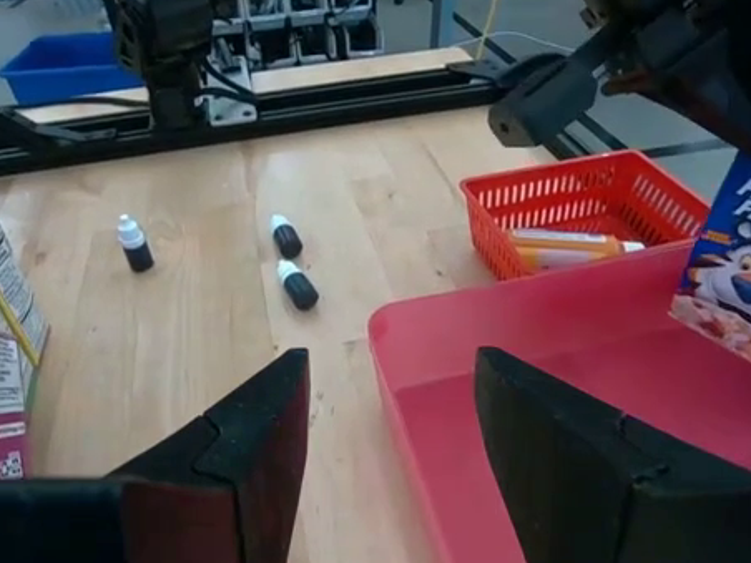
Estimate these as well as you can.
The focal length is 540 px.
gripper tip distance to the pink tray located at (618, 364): 11.3 in
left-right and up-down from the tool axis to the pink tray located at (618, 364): right 6.6 in, then down 4.5 in
